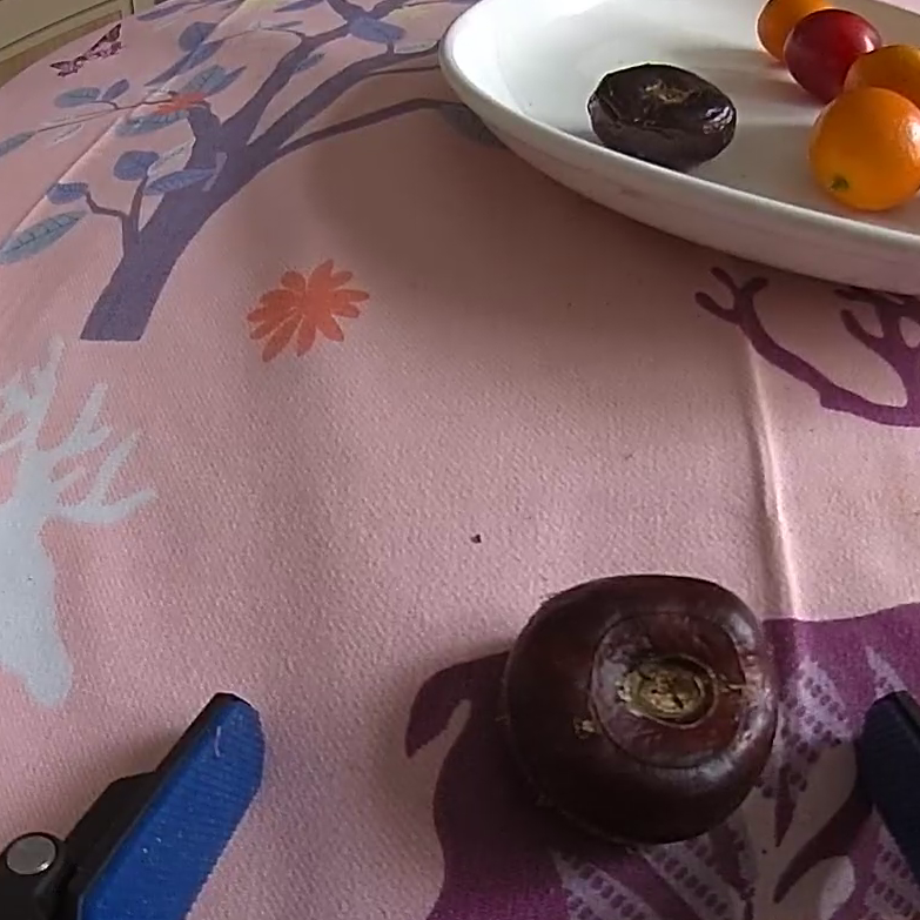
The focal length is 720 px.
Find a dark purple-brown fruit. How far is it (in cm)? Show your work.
Pixel: (637, 686)
Edges: (503, 709), (776, 709)
Apparent span = 776 − 503 = 273 px
Physical span ≈ 4.0 cm
Depth = focal length × physical span ÷ apparent span = 720 × 4.0 ÷ 273 = 10.5 cm
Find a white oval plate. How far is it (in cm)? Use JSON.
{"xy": [532, 51], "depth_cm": 23.4}
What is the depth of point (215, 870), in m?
0.098
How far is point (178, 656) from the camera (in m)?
0.119
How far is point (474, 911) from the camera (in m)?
0.096
